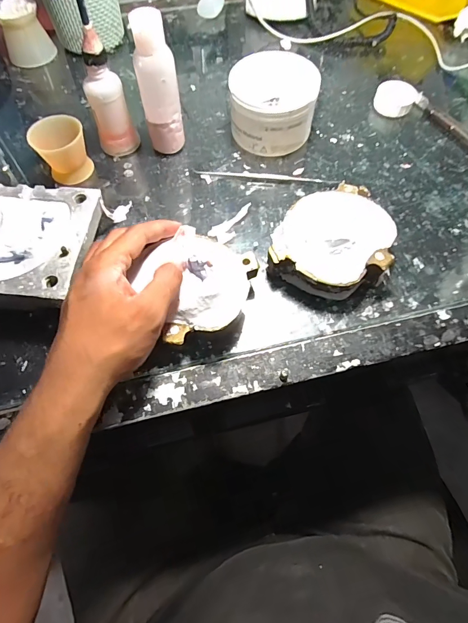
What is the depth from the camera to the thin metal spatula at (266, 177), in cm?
39.0
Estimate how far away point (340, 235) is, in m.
0.32
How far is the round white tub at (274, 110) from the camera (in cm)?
39.2
